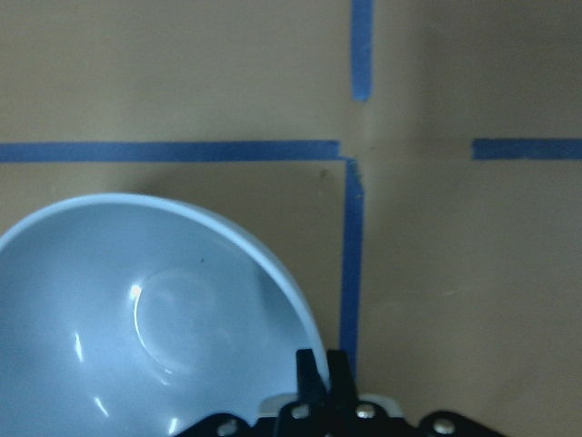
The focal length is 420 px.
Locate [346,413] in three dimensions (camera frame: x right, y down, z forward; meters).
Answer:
(0.014, 0.053, 0.113)

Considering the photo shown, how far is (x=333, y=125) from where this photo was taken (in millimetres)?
203

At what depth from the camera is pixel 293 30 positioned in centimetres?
19.5

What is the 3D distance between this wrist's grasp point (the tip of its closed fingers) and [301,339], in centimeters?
1.8

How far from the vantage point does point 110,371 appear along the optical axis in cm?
18.8

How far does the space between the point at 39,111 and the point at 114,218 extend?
92 millimetres

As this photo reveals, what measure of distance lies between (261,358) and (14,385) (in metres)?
0.097

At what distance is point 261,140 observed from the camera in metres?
0.206

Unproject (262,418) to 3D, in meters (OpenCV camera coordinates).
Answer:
(-0.009, 0.057, 0.119)

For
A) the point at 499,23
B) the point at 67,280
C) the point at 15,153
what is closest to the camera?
the point at 67,280

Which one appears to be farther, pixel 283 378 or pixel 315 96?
pixel 315 96

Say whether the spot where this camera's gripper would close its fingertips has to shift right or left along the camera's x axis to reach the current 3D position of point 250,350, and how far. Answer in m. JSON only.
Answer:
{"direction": "left", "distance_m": 0.032}

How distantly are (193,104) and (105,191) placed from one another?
6.5 centimetres

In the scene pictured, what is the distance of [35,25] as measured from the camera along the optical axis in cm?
20.0

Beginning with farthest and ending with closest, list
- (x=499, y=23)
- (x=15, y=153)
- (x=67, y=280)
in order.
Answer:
(x=15, y=153)
(x=499, y=23)
(x=67, y=280)

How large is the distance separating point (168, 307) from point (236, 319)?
0.032 m

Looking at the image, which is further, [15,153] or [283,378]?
[15,153]

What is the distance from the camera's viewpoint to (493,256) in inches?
8.42

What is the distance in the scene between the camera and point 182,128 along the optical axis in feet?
0.679

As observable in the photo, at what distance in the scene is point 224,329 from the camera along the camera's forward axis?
19.2 centimetres

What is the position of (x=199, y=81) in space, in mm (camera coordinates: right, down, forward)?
(-46, -65, 202)

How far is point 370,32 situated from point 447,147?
0.065 meters

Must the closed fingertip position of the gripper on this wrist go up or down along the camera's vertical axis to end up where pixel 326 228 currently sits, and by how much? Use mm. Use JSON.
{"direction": "up", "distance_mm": 53}

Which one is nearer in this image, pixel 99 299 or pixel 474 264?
pixel 99 299

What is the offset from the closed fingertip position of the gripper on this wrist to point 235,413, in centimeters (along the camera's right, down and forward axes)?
(-3.8, 3.0, 2.9)

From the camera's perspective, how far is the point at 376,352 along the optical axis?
8.99 inches

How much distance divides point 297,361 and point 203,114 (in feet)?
0.409
